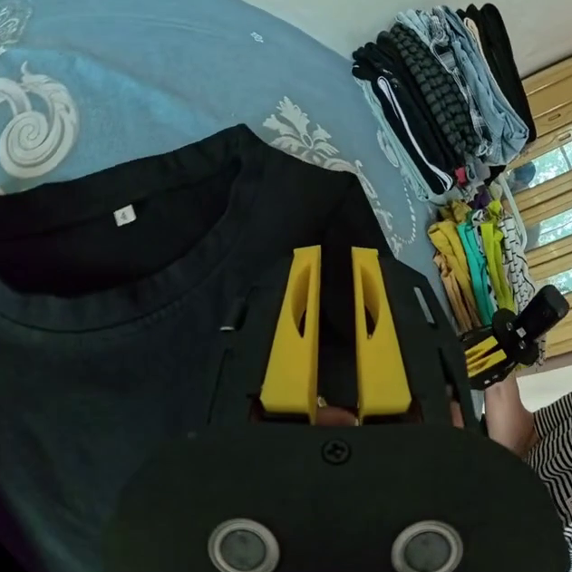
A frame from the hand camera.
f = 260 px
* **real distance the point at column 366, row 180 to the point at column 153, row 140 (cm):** 38.3
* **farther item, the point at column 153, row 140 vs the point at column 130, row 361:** point at column 153, row 140
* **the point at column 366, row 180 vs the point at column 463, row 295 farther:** point at column 463, row 295
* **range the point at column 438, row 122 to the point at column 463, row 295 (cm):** 46.0
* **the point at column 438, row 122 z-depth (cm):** 48.8
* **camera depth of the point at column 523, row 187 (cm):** 127.2
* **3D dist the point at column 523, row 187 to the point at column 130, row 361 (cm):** 232.0
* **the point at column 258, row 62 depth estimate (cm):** 32.4
